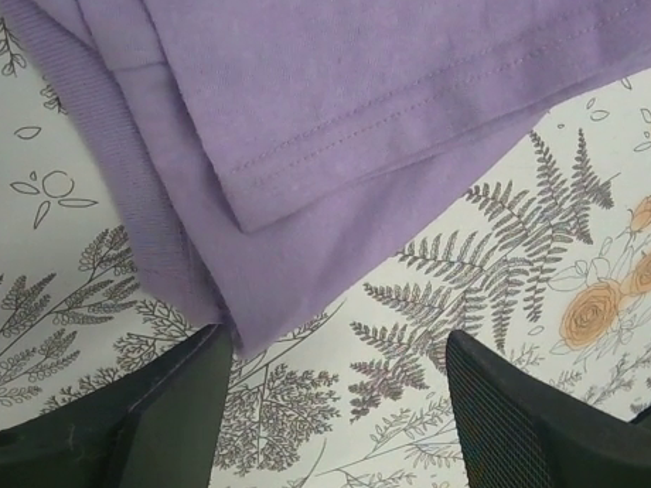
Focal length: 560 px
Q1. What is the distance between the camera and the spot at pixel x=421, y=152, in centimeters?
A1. 17.0 centimeters

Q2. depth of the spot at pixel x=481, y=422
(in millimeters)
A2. 107 millimeters

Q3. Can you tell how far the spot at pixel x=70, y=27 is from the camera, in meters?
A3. 0.139 meters

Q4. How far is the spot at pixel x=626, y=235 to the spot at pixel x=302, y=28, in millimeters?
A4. 197 millimeters

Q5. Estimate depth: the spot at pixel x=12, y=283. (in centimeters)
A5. 16.6 centimeters

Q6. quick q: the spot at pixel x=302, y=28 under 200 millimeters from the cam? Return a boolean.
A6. true

